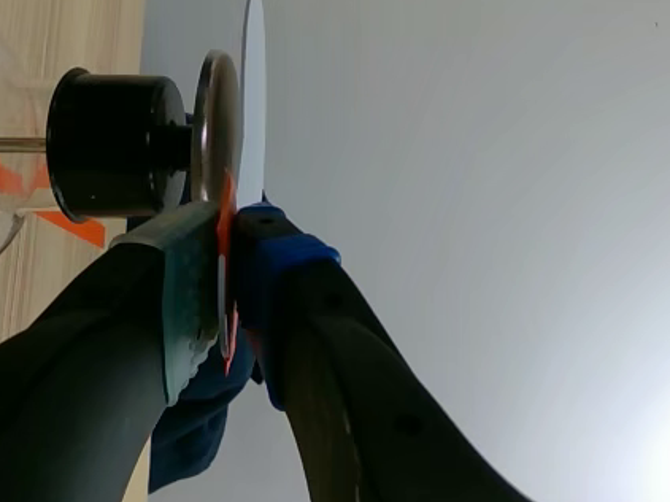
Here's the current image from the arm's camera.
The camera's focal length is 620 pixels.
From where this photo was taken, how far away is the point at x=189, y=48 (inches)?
36.9 in
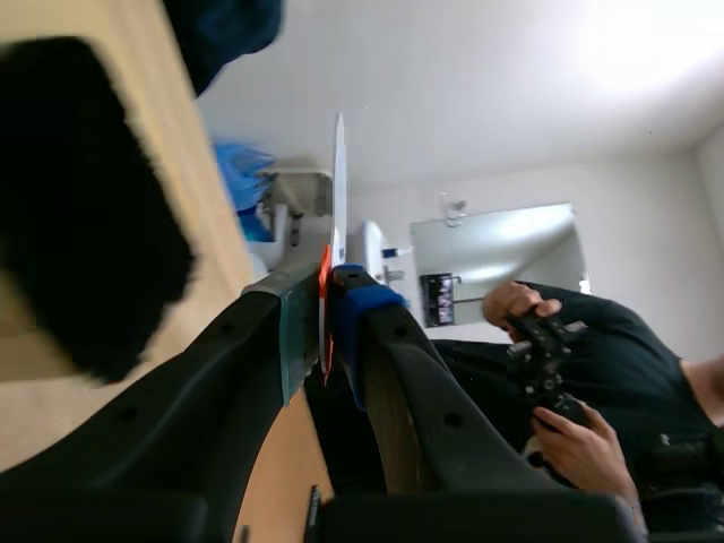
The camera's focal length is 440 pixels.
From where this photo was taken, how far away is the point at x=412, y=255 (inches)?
106.8 in
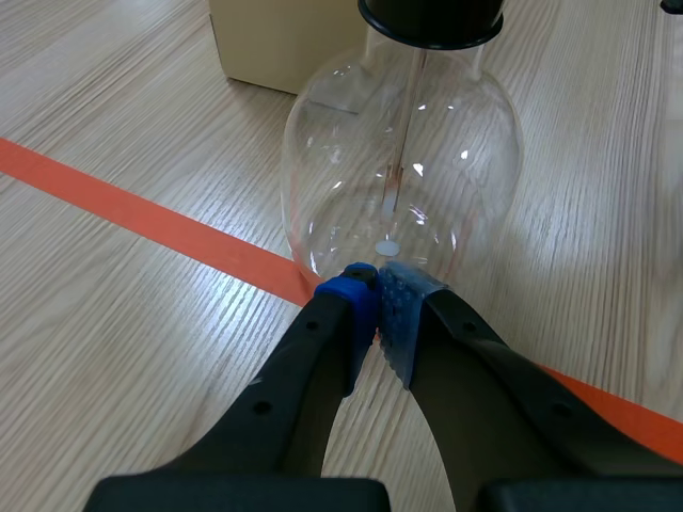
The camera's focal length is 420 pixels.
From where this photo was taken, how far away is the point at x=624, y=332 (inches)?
7.4 in
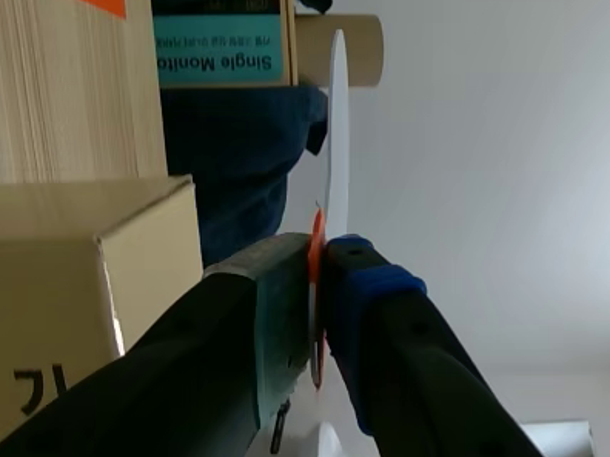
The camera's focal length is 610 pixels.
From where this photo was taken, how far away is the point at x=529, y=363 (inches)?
93.1 in
